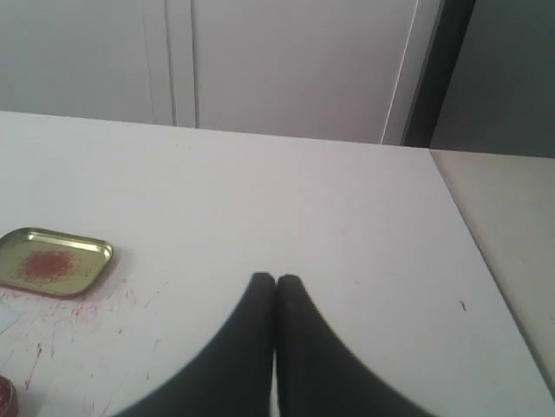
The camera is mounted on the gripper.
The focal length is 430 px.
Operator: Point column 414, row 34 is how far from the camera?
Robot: 84.3 centimeters
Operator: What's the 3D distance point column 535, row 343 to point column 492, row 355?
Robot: 5.6 centimeters
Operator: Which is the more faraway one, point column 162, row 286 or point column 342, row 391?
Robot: point column 162, row 286
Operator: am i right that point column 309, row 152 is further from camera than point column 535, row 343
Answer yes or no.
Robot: yes
